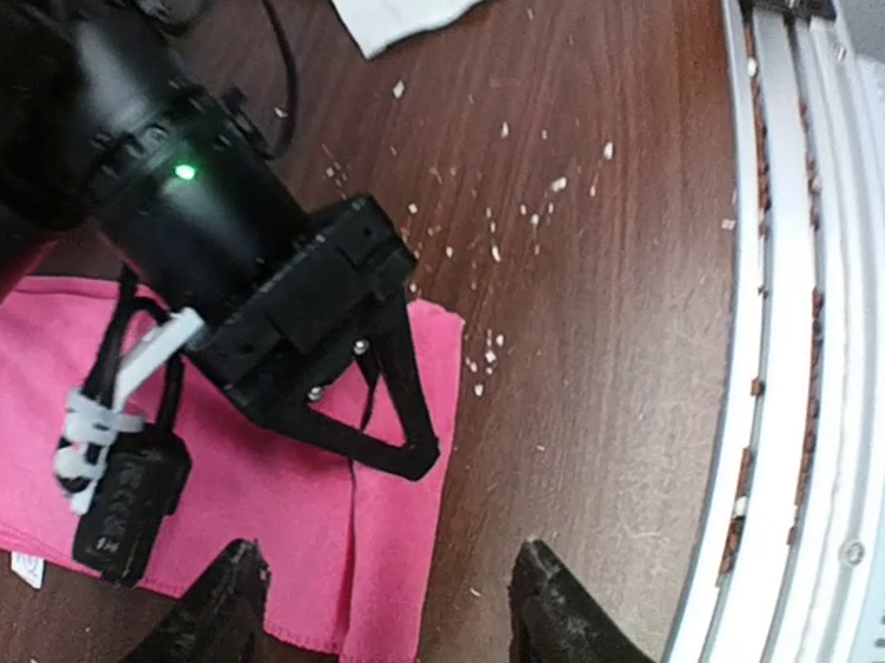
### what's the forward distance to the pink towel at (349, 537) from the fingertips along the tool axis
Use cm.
8.3 centimetres

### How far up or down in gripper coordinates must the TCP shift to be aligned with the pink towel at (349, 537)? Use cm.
down 9.1 centimetres

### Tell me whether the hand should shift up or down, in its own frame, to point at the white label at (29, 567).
down

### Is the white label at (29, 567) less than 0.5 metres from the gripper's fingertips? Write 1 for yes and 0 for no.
1

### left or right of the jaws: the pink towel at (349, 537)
left

